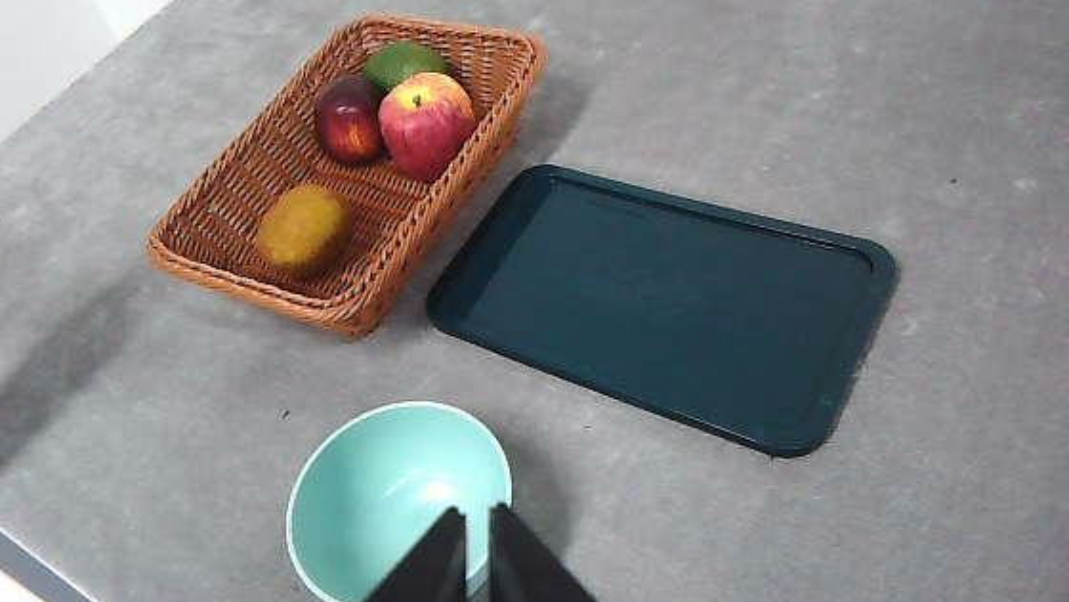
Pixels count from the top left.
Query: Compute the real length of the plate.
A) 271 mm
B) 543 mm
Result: A)
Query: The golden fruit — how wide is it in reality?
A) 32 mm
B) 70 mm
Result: B)
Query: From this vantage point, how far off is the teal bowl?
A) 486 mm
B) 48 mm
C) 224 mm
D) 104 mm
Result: A)
